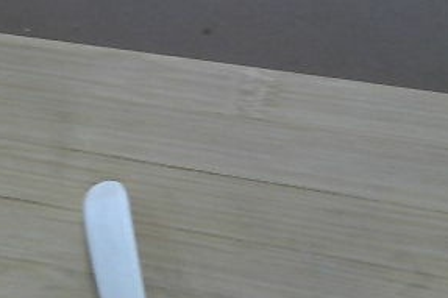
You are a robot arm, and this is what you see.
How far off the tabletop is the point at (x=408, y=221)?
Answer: about 1.6 cm
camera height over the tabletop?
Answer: about 28.8 cm
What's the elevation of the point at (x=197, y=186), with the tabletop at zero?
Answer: about 1.6 cm
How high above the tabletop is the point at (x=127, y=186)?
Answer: about 1.6 cm
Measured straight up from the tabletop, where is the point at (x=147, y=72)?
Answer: about 1.5 cm
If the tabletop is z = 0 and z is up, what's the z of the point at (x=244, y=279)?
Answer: about 1.6 cm
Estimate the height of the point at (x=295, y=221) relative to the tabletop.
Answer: about 1.6 cm
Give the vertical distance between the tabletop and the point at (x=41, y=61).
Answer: about 1.5 cm
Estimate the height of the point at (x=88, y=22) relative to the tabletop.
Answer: about 0.0 cm
